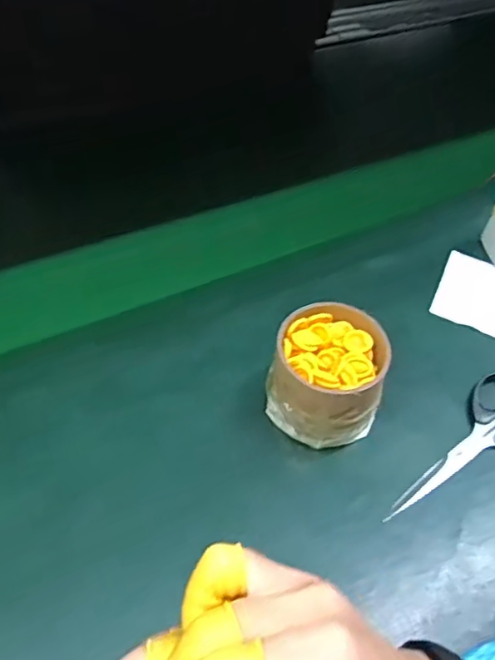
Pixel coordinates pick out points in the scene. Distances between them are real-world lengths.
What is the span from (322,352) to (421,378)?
4.17 inches

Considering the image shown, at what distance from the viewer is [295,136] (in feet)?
2.66

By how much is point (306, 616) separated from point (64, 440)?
0.869ft

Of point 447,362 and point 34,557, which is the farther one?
point 447,362

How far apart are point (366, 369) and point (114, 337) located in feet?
0.85

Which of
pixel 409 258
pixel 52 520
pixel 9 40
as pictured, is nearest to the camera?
pixel 52 520

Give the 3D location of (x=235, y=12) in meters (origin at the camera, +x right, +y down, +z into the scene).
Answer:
(-0.016, -0.423, 0.755)

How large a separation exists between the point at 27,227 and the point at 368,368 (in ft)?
1.94

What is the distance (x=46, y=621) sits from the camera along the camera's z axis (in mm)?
369

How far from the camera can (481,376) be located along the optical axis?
0.48 m

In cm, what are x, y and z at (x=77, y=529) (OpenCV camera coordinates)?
(-11.1, 13.0, 40.3)

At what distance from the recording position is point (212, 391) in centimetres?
47.7

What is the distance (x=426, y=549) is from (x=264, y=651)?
218 mm

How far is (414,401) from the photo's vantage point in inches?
18.85

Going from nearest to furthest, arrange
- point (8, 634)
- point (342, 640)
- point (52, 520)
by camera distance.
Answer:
point (342, 640) < point (8, 634) < point (52, 520)

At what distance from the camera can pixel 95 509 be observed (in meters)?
0.41

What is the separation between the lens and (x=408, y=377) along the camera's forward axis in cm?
49.2

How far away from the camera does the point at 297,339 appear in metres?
0.43

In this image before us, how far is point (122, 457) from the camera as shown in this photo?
17.21 inches

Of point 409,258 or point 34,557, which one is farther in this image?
point 409,258

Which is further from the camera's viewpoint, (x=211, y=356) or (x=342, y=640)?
(x=211, y=356)

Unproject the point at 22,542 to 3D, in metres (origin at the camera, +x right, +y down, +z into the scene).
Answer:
(-0.144, 0.135, 0.397)

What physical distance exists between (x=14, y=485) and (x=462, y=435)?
32.9cm
